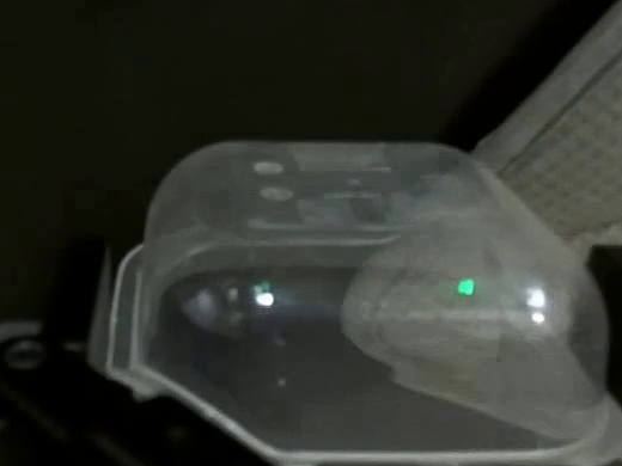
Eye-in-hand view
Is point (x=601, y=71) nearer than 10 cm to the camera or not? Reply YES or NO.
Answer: NO
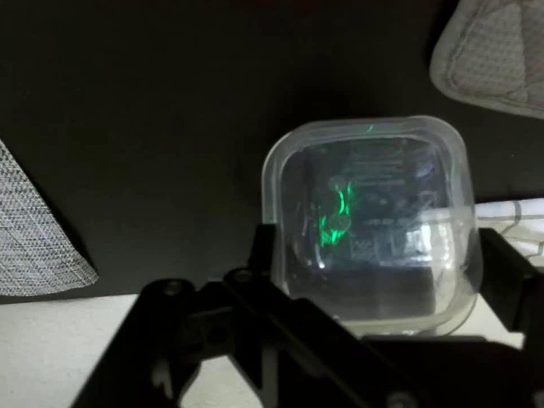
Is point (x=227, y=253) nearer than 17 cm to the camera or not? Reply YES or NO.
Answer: NO
